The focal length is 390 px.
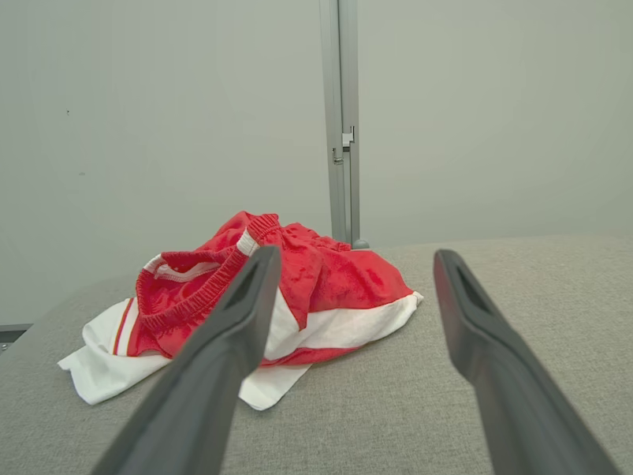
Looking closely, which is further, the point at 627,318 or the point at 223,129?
the point at 223,129

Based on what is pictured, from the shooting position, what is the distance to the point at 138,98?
2.376 ft

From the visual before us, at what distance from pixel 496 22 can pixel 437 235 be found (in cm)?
43.6

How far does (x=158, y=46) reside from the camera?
2.276 ft

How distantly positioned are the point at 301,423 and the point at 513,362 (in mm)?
237

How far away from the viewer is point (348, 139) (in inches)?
30.27

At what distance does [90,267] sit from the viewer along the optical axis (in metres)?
0.846

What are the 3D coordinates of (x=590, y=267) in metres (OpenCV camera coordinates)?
(0.337, 0.037, 0.442)

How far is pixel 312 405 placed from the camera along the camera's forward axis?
285 millimetres

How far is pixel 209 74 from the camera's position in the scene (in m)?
0.715

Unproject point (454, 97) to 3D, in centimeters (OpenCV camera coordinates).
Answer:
(27.3, -27.8, 74.0)

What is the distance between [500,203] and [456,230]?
0.373 ft

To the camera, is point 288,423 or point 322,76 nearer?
point 288,423

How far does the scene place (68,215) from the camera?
0.801 meters

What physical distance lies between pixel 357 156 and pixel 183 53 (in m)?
0.372

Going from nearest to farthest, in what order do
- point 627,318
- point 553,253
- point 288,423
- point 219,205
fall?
point 288,423 < point 627,318 < point 553,253 < point 219,205

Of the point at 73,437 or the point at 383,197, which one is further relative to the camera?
the point at 383,197

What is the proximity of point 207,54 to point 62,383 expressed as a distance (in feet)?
1.923

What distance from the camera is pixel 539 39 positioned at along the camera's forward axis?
27.57 inches

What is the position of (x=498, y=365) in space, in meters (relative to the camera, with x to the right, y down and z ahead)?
(0.034, 0.024, 0.069)

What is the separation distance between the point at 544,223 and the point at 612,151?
20.9cm

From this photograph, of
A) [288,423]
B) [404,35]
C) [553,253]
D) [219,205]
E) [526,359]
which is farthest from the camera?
[219,205]

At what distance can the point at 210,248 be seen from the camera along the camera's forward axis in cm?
38.6
